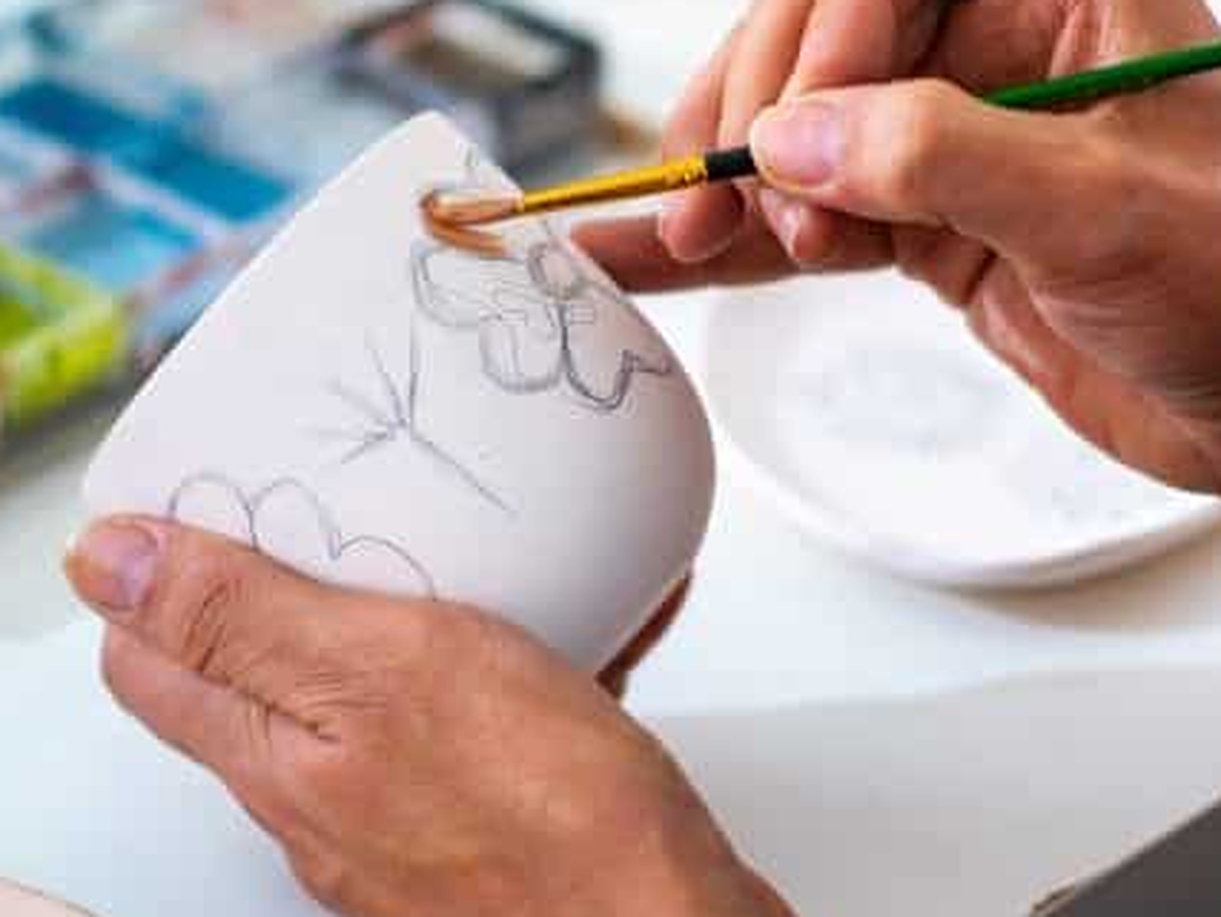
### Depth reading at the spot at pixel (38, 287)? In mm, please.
950 millimeters.

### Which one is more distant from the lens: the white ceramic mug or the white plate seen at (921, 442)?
The white plate.

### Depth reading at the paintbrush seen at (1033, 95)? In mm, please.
858 millimeters.

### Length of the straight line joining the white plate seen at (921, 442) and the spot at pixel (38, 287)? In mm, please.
166 millimeters.

